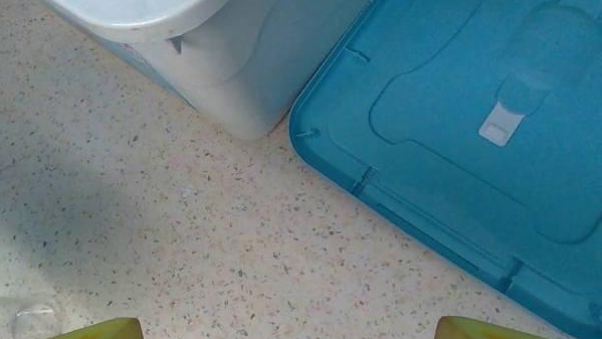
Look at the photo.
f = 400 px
### If this photo were printed as a transparency, would the tub located at x=190, y=16 appear on the right or left when viewed face-up?
left

### Mirror this picture across its vertical midline: is the lid located at x=481, y=97 now right or left of centre?
left

